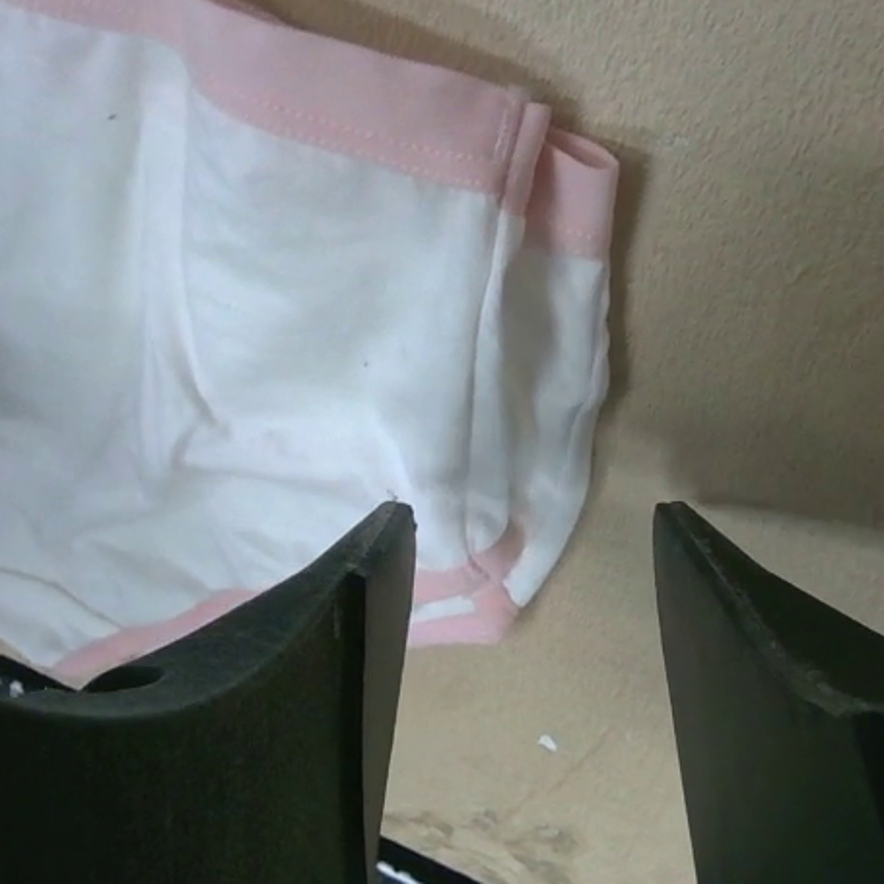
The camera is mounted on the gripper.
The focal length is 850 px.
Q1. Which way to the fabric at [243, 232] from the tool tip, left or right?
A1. left

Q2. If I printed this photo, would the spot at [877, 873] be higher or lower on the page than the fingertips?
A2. lower

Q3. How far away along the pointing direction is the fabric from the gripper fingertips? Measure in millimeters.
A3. about 30 mm

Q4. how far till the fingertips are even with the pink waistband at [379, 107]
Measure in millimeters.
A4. about 30 mm

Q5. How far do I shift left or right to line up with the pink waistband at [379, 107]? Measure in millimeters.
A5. left: 22 mm

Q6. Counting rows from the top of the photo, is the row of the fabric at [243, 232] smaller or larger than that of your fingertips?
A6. smaller

